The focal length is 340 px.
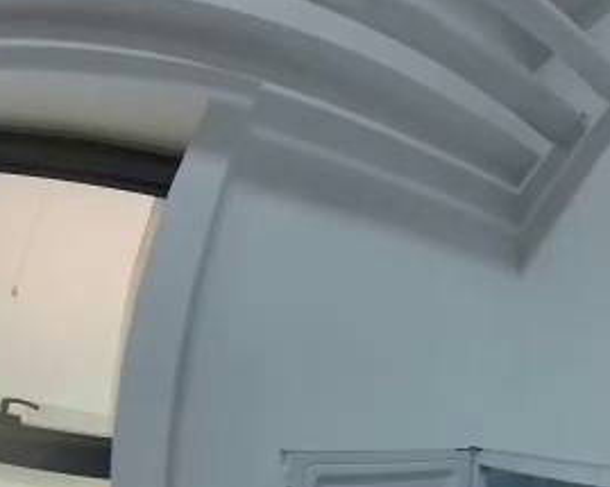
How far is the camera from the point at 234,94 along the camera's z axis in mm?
970

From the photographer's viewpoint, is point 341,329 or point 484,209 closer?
point 341,329

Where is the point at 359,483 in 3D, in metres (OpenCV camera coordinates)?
(0.058, 0.349, 0.425)

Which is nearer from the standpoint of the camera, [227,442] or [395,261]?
[227,442]

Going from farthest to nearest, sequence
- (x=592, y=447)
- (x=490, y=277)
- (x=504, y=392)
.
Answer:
1. (x=490, y=277)
2. (x=504, y=392)
3. (x=592, y=447)

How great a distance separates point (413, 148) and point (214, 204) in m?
0.625

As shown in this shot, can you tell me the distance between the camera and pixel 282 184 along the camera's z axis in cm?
92.6

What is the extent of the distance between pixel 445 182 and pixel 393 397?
70.0cm

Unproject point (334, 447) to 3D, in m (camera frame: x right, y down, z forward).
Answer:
(0.039, 0.432, 0.663)

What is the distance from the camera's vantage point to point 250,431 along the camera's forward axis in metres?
0.656

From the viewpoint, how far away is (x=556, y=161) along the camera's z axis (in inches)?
38.73

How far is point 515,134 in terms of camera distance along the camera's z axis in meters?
1.057

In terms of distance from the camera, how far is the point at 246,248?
83.3 cm

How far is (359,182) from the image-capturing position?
0.984m

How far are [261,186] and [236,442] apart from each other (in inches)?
23.12

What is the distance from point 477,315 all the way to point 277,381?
584 mm

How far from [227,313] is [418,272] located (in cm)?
48.9

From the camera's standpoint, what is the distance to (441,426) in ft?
2.354

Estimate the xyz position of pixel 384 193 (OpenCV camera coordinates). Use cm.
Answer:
(21.3, -14.5, 98.7)

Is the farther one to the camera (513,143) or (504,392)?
(513,143)

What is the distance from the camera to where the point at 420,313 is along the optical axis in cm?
84.7

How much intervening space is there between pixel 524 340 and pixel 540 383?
0.512 feet

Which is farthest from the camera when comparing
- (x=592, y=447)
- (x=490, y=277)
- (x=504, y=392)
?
(x=490, y=277)
